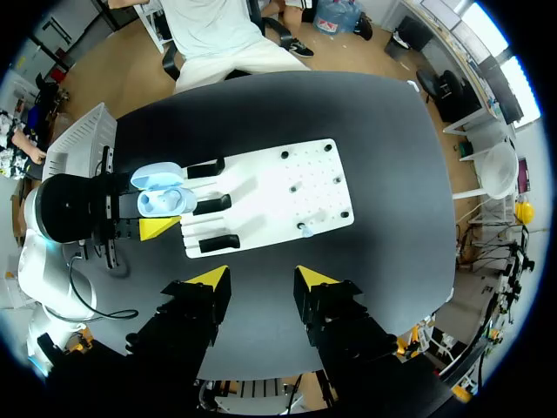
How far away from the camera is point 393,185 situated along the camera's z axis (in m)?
0.315

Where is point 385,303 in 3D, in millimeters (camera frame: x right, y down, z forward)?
(252, 216, 293)

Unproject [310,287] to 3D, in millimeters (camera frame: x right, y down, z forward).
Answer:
(21, 43, 84)

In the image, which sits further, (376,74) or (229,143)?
(376,74)

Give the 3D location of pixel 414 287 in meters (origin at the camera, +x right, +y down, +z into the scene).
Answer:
(0.345, 0.200, 0.297)

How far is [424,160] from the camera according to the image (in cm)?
32.4

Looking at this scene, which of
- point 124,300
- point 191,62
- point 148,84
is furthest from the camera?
point 148,84

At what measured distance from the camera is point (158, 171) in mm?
119

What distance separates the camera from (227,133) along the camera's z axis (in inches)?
12.39

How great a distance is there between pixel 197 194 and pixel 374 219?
32.5 centimetres

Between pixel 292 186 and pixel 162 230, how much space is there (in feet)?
0.677

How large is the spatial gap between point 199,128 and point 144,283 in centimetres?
33.0

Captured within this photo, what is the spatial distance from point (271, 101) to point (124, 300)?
1.777 feet

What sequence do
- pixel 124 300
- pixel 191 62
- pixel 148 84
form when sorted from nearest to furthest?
pixel 124 300, pixel 191 62, pixel 148 84

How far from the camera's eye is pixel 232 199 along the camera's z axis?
0.298 m

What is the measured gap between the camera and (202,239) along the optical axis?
0.273 m

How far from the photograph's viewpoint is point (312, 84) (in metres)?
0.329

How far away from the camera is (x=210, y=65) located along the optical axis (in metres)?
0.550

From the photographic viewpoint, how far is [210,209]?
0.277m

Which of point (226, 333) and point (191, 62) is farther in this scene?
point (191, 62)

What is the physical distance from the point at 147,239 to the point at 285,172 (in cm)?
28.6

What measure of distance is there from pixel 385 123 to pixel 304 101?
0.644ft

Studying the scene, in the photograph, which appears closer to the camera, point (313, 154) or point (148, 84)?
point (313, 154)
